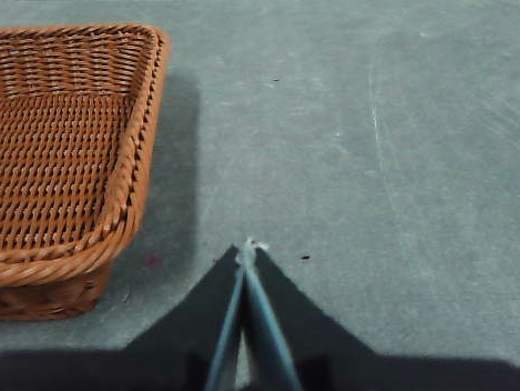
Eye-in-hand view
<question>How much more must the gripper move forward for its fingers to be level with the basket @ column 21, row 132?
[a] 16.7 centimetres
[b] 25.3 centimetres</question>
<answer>[b] 25.3 centimetres</answer>
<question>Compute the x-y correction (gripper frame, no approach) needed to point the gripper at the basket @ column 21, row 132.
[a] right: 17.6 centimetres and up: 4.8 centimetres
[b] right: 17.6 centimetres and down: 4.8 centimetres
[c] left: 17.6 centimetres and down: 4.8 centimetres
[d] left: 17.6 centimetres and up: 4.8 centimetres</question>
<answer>[c] left: 17.6 centimetres and down: 4.8 centimetres</answer>
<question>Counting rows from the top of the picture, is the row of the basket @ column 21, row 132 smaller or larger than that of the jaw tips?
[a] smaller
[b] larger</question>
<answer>[a] smaller</answer>
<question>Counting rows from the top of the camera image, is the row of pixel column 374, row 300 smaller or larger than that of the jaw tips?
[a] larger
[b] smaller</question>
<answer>[a] larger</answer>
